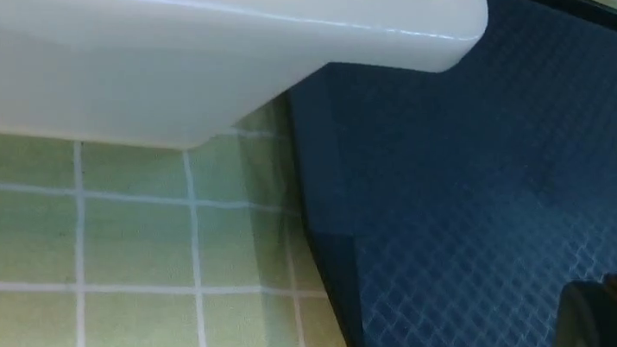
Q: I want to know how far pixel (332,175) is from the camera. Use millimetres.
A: 345
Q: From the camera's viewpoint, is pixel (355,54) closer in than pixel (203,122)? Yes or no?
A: yes
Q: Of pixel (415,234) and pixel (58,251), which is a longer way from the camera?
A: pixel (415,234)
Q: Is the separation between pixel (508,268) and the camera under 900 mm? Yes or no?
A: yes
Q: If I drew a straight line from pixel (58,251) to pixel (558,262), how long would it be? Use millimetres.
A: 286
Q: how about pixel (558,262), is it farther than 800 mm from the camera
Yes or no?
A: no
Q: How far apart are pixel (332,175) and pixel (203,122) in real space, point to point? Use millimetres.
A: 64
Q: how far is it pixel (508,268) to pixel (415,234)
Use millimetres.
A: 64
